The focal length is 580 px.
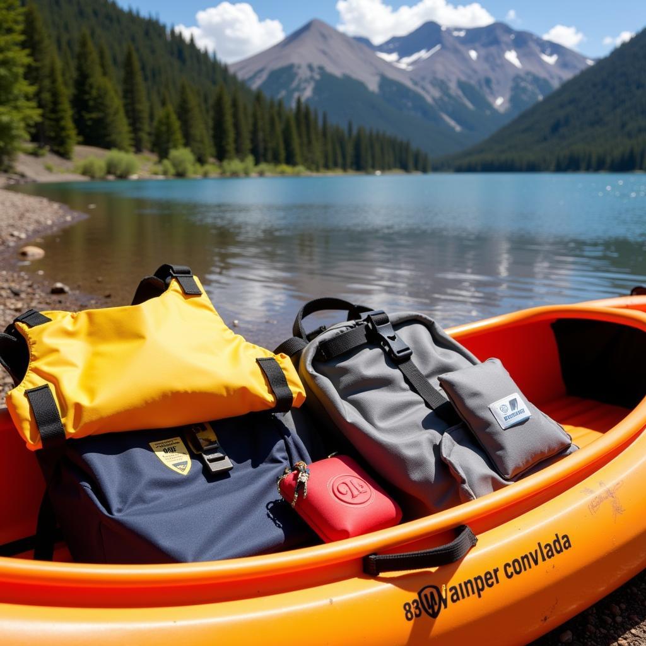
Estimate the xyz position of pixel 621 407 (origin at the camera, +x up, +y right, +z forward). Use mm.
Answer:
(-563, 1980, 3828)

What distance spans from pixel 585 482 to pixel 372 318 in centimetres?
105

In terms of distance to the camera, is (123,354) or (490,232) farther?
(490,232)

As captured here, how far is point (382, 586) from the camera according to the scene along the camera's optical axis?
1.68 meters

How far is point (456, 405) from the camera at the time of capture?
90.7 inches

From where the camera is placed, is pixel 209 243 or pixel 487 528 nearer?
pixel 487 528

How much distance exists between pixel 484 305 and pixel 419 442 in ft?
23.5

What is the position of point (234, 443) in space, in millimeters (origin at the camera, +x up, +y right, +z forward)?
(-450, -330, 2164)

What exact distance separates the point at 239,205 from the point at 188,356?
28.2 metres

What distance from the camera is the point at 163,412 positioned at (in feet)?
6.35

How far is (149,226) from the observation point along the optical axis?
60.8ft

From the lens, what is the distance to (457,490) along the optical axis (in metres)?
2.12

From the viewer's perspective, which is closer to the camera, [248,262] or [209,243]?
[248,262]

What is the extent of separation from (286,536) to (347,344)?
81 centimetres

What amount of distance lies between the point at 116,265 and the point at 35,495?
9.80 m

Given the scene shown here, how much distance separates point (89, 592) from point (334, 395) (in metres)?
1.10

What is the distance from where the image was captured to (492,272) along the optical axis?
11.8 metres

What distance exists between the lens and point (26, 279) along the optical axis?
920 centimetres

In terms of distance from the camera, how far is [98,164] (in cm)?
5097

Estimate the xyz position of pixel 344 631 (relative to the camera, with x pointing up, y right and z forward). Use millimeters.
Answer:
(-843, 59, 1577)

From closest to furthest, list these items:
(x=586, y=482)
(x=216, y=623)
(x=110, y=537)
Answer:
(x=216, y=623) < (x=110, y=537) < (x=586, y=482)

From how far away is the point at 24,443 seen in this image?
7.09ft

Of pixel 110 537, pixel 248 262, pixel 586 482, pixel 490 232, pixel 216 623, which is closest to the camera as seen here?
pixel 216 623
